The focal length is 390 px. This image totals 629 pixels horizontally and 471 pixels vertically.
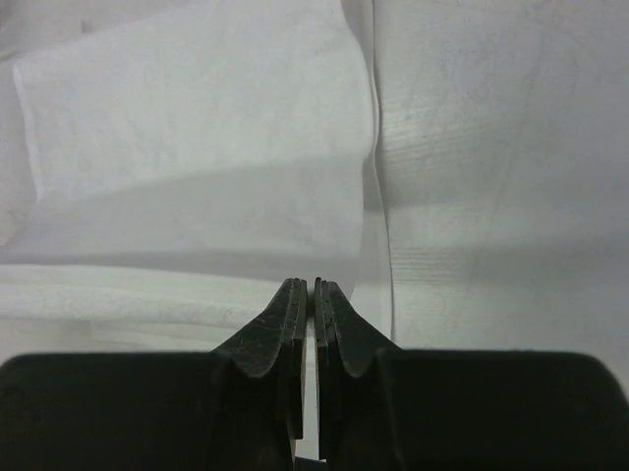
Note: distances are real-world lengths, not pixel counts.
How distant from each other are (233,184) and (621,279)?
0.30 meters

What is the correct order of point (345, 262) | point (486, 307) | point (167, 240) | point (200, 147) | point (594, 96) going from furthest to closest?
point (167, 240) > point (200, 147) > point (345, 262) > point (486, 307) > point (594, 96)

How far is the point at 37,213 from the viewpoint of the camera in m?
0.45

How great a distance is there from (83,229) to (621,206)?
48.6cm

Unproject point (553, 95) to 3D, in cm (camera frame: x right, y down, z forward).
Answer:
(15.5, -8.9, 24.6)

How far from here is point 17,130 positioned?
0.44m

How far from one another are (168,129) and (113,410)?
14.51 inches

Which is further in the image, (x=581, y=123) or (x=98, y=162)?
(x=98, y=162)

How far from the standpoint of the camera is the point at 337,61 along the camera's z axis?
0.959 ft

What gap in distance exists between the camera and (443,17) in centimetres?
26.2

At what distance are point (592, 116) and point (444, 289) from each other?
14.8 cm

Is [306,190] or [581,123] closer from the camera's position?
[581,123]

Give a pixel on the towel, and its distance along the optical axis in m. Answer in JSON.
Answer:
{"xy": [197, 128], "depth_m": 0.348}

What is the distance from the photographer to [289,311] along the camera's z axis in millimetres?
104

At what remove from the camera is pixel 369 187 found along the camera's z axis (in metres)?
0.30

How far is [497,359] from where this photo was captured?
3.2 cm

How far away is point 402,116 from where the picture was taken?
283mm

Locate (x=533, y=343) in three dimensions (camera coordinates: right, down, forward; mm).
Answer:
(158, 79, 275)
